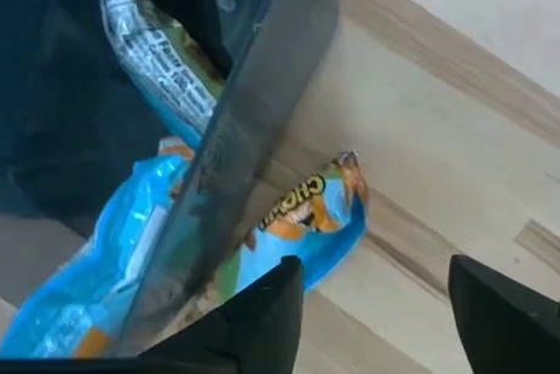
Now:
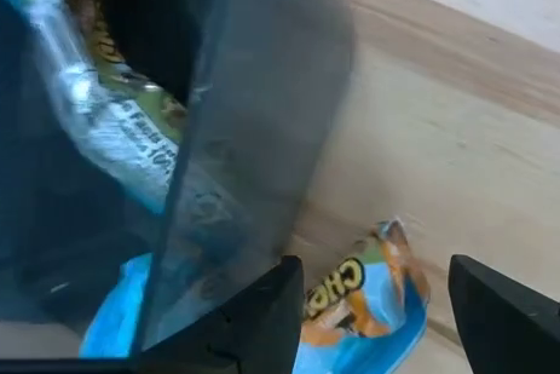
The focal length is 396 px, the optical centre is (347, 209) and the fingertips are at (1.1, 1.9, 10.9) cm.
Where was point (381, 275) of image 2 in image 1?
[337, 188]
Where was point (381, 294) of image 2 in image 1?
[335, 200]
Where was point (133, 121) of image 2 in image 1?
[161, 47]
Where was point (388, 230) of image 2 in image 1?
[346, 158]
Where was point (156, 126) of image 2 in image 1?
[178, 54]
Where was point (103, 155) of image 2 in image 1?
[135, 70]
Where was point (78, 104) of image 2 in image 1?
[120, 27]
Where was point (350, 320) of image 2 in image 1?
[310, 218]
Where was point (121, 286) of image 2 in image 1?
[132, 179]
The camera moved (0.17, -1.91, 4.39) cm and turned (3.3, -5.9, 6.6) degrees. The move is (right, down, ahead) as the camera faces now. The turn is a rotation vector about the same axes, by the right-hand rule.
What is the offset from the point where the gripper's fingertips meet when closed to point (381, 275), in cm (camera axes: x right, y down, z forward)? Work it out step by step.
In image 1: (337, 188)
Lens distortion: small
Corrected for the turn = (337, 188) rotated by (-3.3, 5.9, -6.6) degrees = (377, 210)
Parallax in y = 210 - 275 = -65 px
Pixels from centre = 210 - 209 = 1 px
Depth = (focal length * move down - pixels from centre * move ahead) / parallax = (396 * (-1.91) - 1 * 4.39) / (-65) = (-756.36 - 4.39) / (-65) = -760.75 / (-65) = 11.7 cm
Right of the camera = (x - centre x) * depth / focal length = (381 - 347) * 11.7 / 396 = 1.0 cm
Down from the camera = (y - centre y) * depth / focal length = (275 - 209) * 11.7 / 396 = 1.9 cm
From the fingertips = (right, down, depth) - fingertips = (1.0, 1.9, 11.7) - (1.1, 1.9, 10.9) = (-0.1, 0.0, 0.8) cm
Is that point where the fingertips would close? maybe
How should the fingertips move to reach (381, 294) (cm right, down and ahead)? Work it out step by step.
In image 1: (335, 200)
Lens distortion: small
Corrected for the turn = (335, 200) rotated by (-3.3, 5.9, -6.6) degrees = (376, 222)
Parallax in y = 222 - 294 = -72 px
Pixels from centre = 222 - 209 = 13 px
Depth = (focal length * move down - pixels from centre * move ahead) / parallax = (396 * (-1.91) - 13 * 4.39) / (-72) = (-756.36 - 57.07) / (-72) = -813.43 / (-72) = 11.3 cm
Right of the camera = (x - centre x) * depth / focal length = (381 - 347) * 11.3 / 396 = 1.0 cm
Down from the camera = (y - centre y) * depth / focal length = (294 - 209) * 11.3 / 396 = 2.4 cm
From the fingertips = (right, down, depth) - fingertips = (1.0, 2.4, 11.3) - (1.1, 1.9, 10.9) = (-0.1, 0.5, 0.4) cm
Is that point where the fingertips would close? yes
